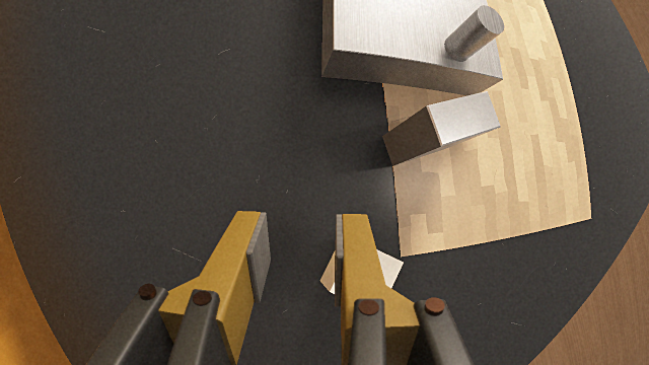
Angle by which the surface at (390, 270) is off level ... 0°
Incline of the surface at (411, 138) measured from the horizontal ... 90°
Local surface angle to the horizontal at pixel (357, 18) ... 0°
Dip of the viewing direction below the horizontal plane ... 78°
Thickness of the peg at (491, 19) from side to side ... 2cm
